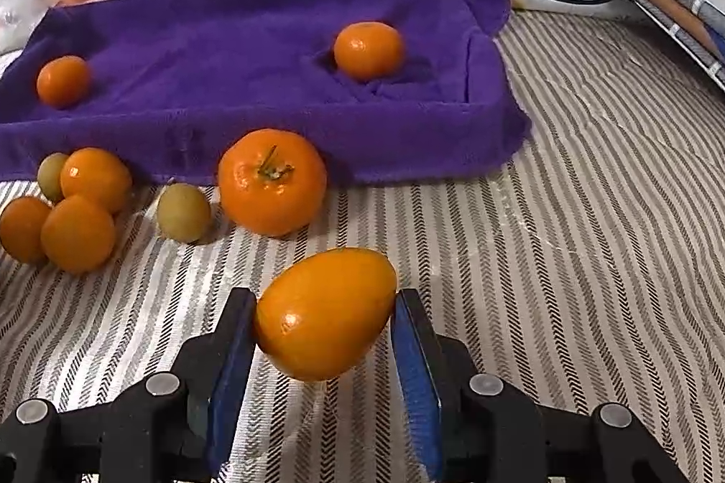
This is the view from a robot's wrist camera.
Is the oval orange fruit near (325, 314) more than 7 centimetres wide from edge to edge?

nope

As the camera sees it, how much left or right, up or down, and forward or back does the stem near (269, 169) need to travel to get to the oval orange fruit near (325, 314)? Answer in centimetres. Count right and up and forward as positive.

[2.0, -3.7, -5.7]

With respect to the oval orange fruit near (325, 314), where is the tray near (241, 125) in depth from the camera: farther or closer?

farther

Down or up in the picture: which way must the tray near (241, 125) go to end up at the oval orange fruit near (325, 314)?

down

